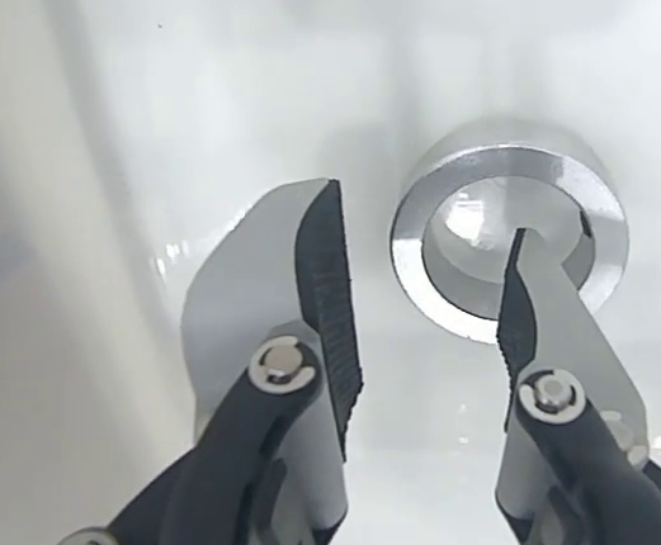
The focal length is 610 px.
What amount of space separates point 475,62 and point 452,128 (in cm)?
1.5

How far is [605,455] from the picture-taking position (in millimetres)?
77

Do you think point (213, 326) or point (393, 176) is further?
point (393, 176)

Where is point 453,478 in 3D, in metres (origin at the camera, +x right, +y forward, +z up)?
(0.038, 0.187, -0.064)

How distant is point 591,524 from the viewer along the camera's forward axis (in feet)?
0.227

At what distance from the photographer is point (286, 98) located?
0.133m

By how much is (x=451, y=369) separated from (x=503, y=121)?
7.1cm

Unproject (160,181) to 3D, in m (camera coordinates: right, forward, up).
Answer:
(-0.041, 0.151, 0.022)

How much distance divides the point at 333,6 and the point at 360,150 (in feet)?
0.101

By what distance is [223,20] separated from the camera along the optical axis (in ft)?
0.416

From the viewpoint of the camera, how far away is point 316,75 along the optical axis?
0.422 ft

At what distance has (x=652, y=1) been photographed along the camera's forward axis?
0.105 m

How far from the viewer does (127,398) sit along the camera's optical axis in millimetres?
192

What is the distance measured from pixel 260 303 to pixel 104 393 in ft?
0.339

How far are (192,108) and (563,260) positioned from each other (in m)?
0.092

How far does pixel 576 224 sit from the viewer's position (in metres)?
0.130

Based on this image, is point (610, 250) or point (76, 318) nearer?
point (610, 250)

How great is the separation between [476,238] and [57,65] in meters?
0.102

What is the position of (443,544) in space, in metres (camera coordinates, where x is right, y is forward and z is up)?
(0.038, 0.206, -0.093)

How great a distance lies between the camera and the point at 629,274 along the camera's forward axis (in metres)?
0.137

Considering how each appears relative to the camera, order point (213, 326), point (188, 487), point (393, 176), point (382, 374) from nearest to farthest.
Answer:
point (188, 487), point (213, 326), point (393, 176), point (382, 374)

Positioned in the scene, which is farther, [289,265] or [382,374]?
[382,374]

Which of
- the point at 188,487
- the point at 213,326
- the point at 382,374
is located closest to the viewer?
the point at 188,487
